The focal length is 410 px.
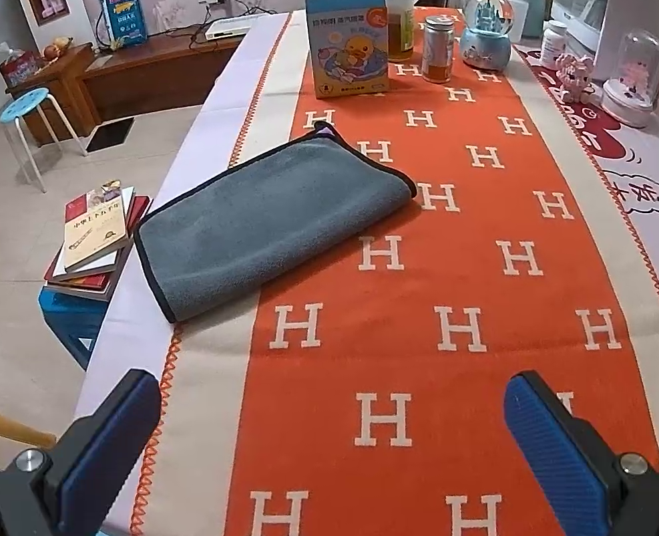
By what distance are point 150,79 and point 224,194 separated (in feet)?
6.54

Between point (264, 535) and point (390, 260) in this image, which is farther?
point (390, 260)

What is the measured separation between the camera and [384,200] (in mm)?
437

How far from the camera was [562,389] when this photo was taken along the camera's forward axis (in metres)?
0.31

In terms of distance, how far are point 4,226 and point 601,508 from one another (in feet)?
7.96

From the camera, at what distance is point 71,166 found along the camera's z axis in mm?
1923

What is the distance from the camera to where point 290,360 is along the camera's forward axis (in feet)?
1.16

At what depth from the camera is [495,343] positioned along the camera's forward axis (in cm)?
34.5

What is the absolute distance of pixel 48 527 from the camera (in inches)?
1.88

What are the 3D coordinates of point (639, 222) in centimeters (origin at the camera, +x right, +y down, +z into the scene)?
(40.4, -5.7, 42.1)

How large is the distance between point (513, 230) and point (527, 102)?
1.054 feet

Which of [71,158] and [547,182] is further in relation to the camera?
[71,158]

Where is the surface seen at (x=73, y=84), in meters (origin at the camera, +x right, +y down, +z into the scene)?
(-1.496, -1.062, 1.887)

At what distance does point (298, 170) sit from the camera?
496mm

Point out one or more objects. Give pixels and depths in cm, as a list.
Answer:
- snow globe (487, 29): 62.1 cm
- oil bottle (400, 12): 62.0 cm
- jar (438, 49): 59.3 cm
- grey towel (264, 222): 44.1 cm
- blue duck box (347, 45): 55.5 cm
- orange H-pattern runner (437, 333): 35.9 cm

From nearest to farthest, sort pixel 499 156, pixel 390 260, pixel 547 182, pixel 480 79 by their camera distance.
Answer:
pixel 390 260
pixel 547 182
pixel 499 156
pixel 480 79

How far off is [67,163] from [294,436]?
2.32m

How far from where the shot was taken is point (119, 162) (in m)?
1.89
